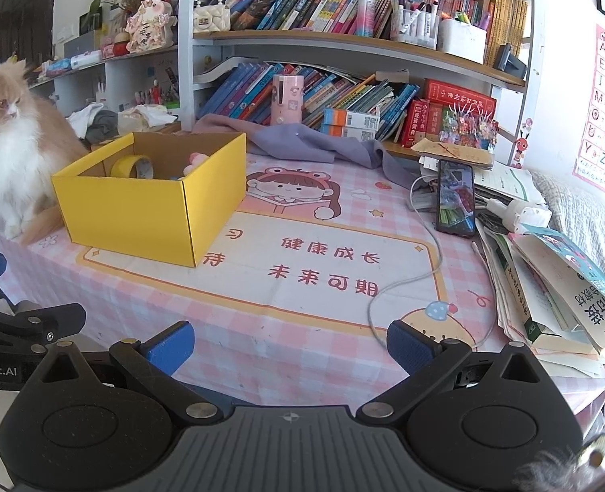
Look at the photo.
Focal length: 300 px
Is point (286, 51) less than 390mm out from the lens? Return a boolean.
false
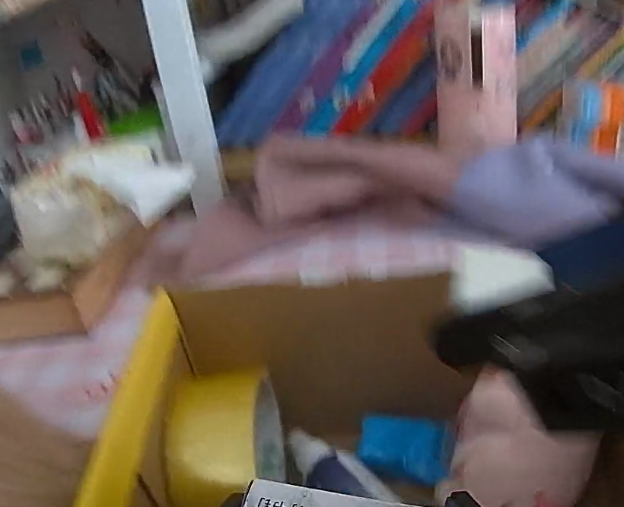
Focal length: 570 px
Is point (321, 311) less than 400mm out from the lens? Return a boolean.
true
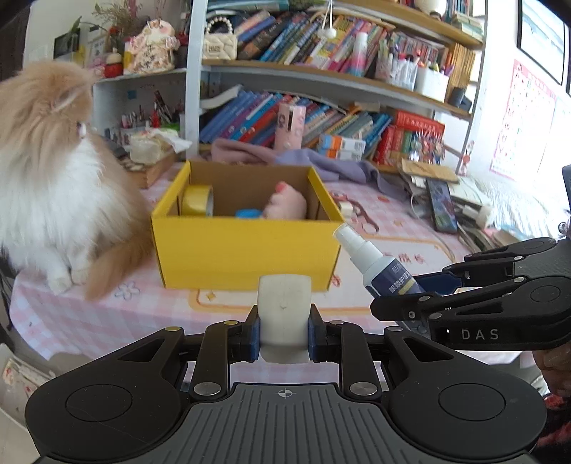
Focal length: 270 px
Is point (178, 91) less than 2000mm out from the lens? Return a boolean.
true
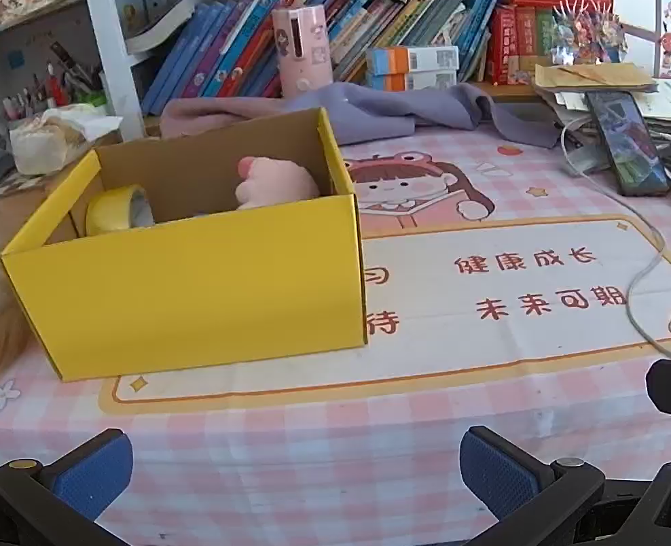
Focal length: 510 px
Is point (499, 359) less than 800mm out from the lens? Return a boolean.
true
